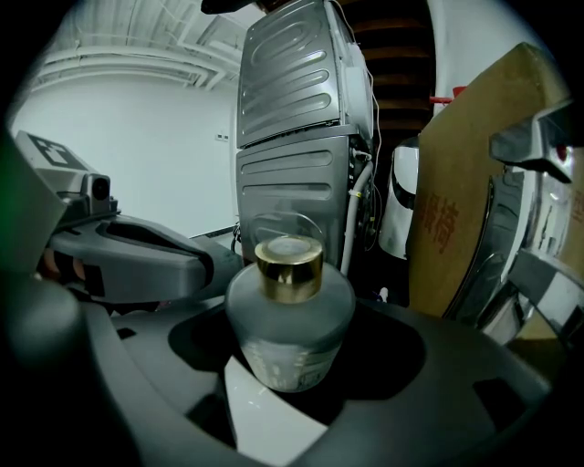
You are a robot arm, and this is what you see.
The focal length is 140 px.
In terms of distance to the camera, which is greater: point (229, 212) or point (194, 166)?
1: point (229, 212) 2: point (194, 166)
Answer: 1
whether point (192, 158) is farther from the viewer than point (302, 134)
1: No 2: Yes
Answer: 2
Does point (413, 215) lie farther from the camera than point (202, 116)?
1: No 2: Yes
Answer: 1
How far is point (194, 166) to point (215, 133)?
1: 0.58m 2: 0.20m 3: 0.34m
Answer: 1
